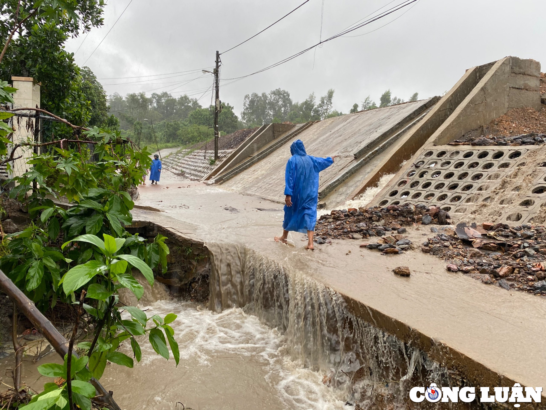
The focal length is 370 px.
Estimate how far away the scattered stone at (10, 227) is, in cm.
436.3
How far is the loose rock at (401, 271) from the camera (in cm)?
419.5
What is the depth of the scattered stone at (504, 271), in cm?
401.6
